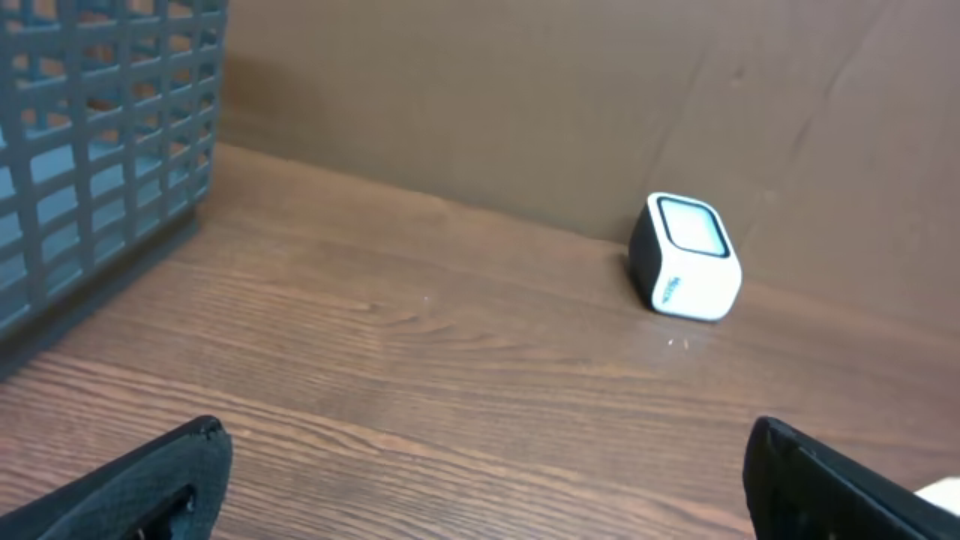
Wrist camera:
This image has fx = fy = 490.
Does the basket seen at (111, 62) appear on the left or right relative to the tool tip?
Left, as far as I can tell.
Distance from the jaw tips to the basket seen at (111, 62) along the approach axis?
It's 0.213 metres.
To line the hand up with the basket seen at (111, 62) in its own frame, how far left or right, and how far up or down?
It's 0.201 metres to the left and 0.059 metres up in the gripper's frame.
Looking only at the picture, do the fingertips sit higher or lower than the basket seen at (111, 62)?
In the picture, the fingertips appear lower than the basket seen at (111, 62).
